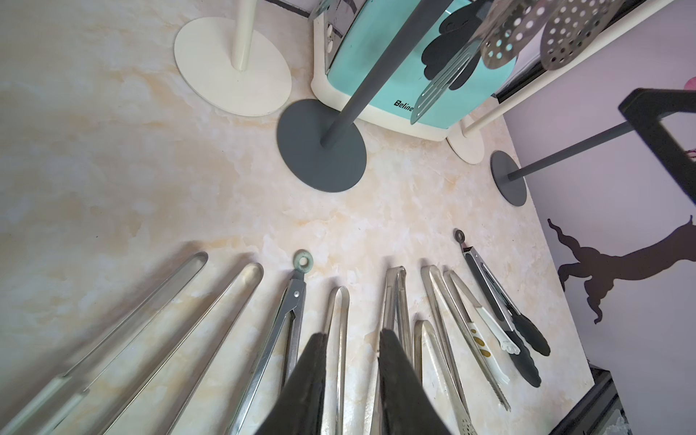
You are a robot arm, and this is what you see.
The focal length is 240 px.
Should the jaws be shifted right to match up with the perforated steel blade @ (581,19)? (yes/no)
Yes.

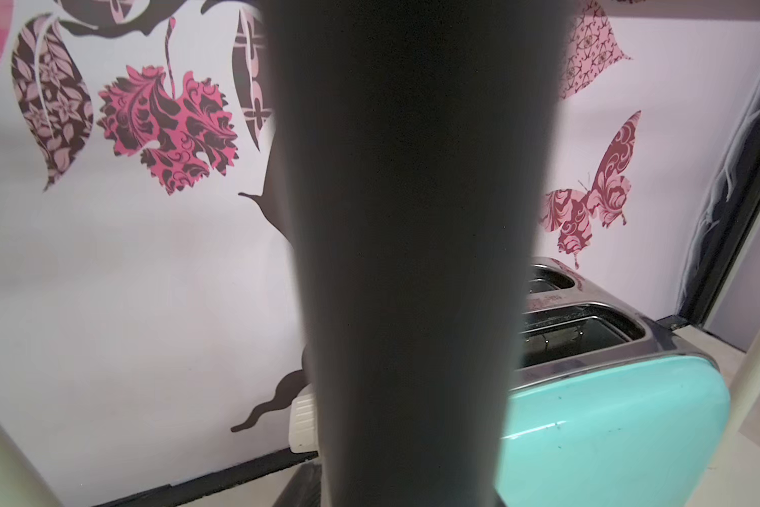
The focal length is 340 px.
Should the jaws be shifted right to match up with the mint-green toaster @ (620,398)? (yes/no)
Yes.

